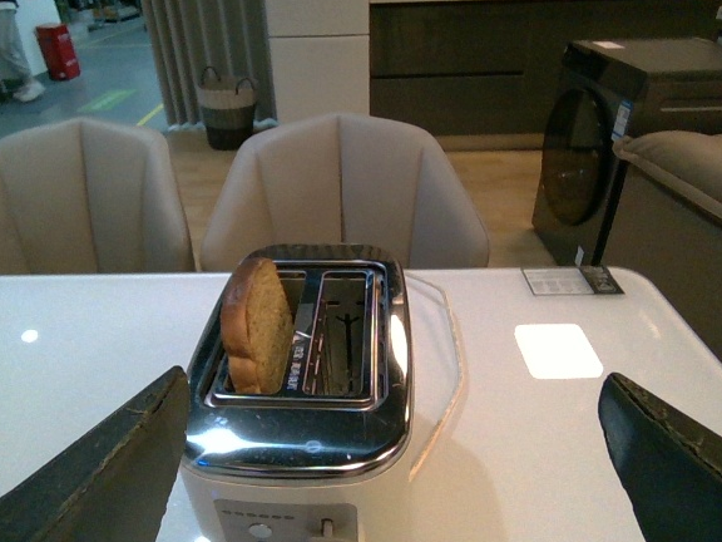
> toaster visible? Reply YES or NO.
YES.
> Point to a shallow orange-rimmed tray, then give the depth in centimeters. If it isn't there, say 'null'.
null
